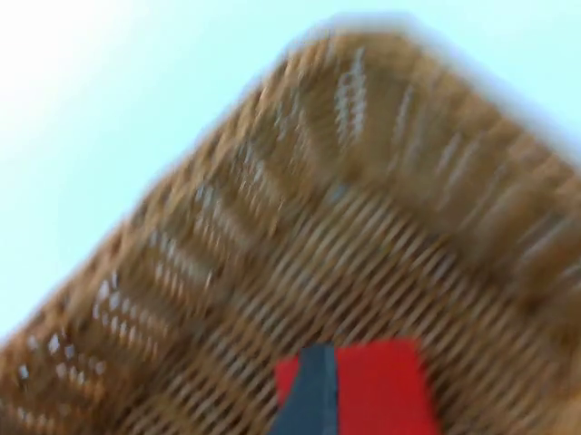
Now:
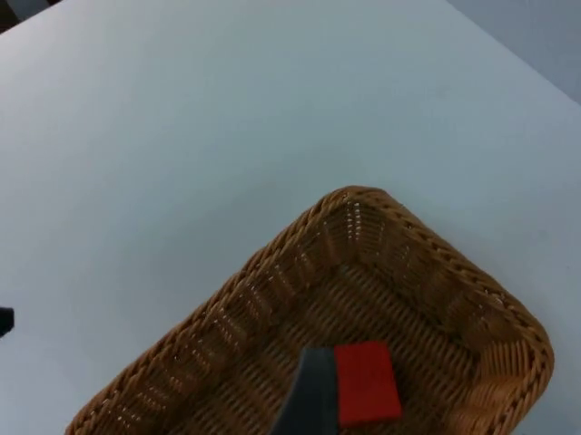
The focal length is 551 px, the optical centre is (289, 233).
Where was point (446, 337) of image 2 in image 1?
[521, 307]
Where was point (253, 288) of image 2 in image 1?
[166, 243]
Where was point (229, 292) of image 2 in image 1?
[114, 256]
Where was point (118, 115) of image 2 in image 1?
out of view
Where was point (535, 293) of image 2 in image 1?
out of view
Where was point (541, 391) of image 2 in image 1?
out of view
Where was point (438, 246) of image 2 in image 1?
[515, 143]
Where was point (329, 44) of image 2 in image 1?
out of view
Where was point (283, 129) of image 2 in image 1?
out of view
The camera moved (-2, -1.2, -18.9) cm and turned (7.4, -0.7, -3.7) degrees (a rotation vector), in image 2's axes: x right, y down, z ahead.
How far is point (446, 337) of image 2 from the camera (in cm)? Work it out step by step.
Same point in image 1: (521, 307)
Lens distortion: small
With the camera's turn undone = (521, 307) rotated by (-7.4, 0.7, 3.7) degrees = (528, 397)
Parallax in x = 528 − 446 = 82 px
Pixels from centre = 528 − 289 = 239 px
Depth = (focal length × move right − pixels from centre × move ahead) ÷ parallax = (551 × (-2) − 239 × (-18.9)) ÷ 82 = (-1102 − (-4517.1)) ÷ 82 = 3415.1 ÷ 82 = 41.6 cm
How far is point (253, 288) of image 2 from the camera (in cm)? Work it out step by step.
Same point in image 1: (166, 243)
Lens distortion: small
With the camera's turn undone = (166, 243) rotated by (-7.4, 0.7, 3.7) degrees = (169, 307)
Parallax in x = 169 − 253 = -84 px
Pixels from centre = 169 − 289 = -120 px
Depth = (focal length × move right − pixels from centre × move ahead) ÷ parallax = (551 × (-2) − (-120) × (-18.9)) ÷ (-84) = (-1102 − 2268) ÷ (-84) = -3370 ÷ (-84) = 40.1 cm
